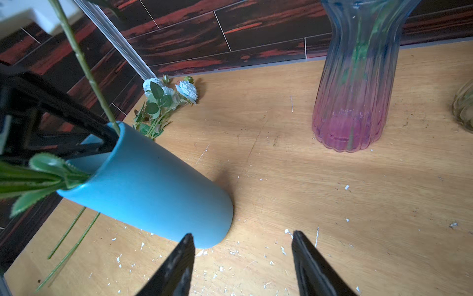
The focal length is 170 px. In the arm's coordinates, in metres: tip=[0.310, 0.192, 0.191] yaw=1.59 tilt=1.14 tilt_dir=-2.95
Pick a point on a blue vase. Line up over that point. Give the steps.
Blue vase: pixel (153, 184)
Spot straight below the gripper: (285, 264)
Offset right in the picture ≈ -0.089 m
Offset up in the picture ≈ 0.050 m
Picture right, in the arm's axes = (cos(yaw), sin(yaw)) = (cos(1.59), sin(1.59)) = (-0.019, 1.000)
Picture up, in the arm's axes = (-sin(yaw), cos(yaw)) = (-1.000, -0.019)
Move = offset right × picture right + offset up × picture up = -0.089 × (-0.019, 1.000) + 0.050 × (-1.000, -0.019) = (-0.048, -0.090) m
Target = tip + move = (0.310, 0.192) + (-0.048, -0.090) = (0.262, 0.102) m
Distance to move = √((-0.048)² + (-0.090)²) = 0.102 m
Lined up to begin with (within 0.02 m)? 0.102 ≥ 0.02, so no
